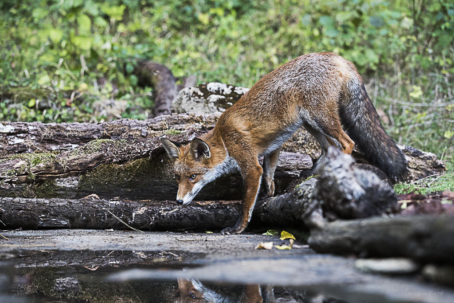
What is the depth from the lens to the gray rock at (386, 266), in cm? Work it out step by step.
Edges: (354, 266), (418, 266)
True size parallel to the image plane ≈ 35.4 cm
Size in pixels = 418 − 354 = 64 px
Focal length ≈ 710 px
Depth = focal length × true size / size in pixels = 710 × 35.4 / 64 = 392.7 cm
